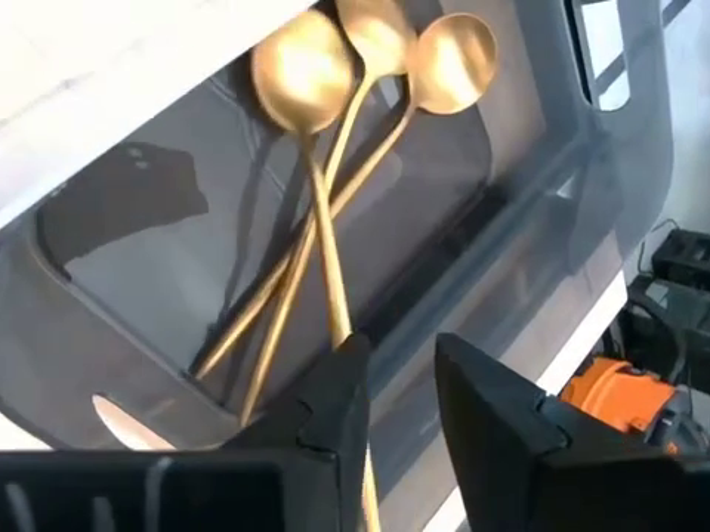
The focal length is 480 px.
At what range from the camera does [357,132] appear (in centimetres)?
18.8

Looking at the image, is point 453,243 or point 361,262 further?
point 453,243

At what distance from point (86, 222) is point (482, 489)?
130 mm

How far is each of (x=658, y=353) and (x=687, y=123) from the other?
1069mm

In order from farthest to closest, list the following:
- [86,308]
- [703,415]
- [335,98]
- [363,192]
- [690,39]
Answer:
[703,415]
[690,39]
[363,192]
[335,98]
[86,308]

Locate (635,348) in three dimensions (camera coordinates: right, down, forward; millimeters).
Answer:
(1298, 380, 2174)

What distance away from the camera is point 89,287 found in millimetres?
148

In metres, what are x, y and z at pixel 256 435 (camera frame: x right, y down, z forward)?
(-0.013, 0.022, 0.061)

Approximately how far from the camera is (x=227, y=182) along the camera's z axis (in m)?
0.165

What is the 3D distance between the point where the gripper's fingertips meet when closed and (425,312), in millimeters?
113

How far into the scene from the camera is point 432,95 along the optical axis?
7.68 inches

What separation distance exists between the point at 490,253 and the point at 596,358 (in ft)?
6.828

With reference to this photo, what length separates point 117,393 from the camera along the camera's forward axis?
0.524 ft

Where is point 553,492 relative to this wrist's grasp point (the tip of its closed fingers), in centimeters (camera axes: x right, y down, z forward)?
(1.1, 0.8, -5.2)

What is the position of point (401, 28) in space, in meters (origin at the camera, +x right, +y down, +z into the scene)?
(0.018, -0.090, 0.181)

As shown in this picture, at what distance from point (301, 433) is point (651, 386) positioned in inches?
84.79

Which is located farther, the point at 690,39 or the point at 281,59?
the point at 690,39

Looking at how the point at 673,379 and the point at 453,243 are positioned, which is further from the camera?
the point at 673,379

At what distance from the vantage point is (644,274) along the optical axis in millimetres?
2288

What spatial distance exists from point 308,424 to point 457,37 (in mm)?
174

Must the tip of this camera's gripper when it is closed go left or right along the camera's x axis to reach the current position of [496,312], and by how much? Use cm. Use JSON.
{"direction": "right", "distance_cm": 6.2}

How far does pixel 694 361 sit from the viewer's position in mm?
2068

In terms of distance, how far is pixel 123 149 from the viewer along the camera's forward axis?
5.68 inches

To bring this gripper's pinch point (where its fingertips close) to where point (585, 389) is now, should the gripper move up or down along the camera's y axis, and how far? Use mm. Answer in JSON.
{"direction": "down", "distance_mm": 488}

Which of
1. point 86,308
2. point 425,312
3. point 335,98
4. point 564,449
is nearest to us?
point 564,449

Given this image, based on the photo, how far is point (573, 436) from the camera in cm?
6.1
